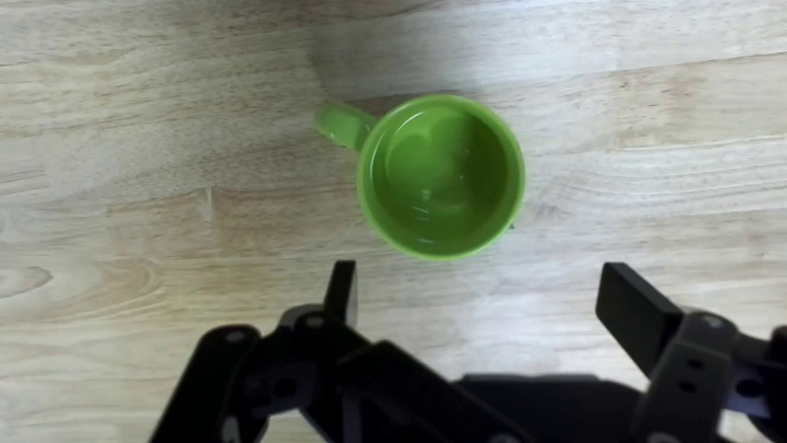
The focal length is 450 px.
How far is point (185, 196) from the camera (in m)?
0.343
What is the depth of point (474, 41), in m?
0.298
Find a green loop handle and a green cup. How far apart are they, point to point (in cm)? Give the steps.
Green loop handle: pixel (342, 122), depth: about 23.9 cm
Green cup: pixel (441, 167), depth: about 28.8 cm
Gap in the image plane: about 6.0 cm
Depth gap = 28.8 - 23.9 = 4.9 cm
Total distance = sqrt(gap in the image plane^2 + depth gap^2) = sqrt(6.0^2 + 4.9^2) = 7.7 cm
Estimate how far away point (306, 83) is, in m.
0.314
